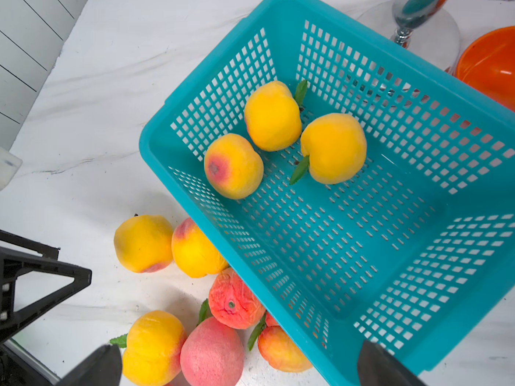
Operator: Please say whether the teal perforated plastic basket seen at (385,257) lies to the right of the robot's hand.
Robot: yep
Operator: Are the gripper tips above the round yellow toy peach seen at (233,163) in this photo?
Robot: nope
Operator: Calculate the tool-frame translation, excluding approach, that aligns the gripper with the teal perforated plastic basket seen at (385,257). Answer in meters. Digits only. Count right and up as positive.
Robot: (0.177, -0.087)
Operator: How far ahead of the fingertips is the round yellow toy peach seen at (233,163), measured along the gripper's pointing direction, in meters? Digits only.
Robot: 0.237
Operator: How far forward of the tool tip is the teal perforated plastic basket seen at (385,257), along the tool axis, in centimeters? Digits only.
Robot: 19.0
